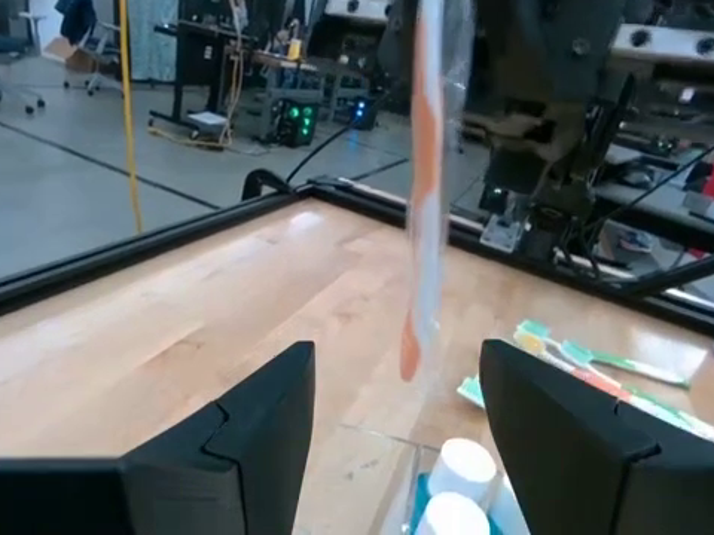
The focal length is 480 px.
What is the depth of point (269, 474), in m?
0.071
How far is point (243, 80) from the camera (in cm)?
487.8
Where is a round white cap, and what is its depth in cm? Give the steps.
Position in the image: (463, 473)
Edge pixels: (436, 465), (496, 475)
Apparent size = √((496 - 436)² + (475 - 465)²) = 61 px
True size ≈ 2.3 cm
Depth = focal length × true size / apparent size = 480 × 2.3 / 61 = 18.1 cm
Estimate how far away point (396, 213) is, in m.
0.769
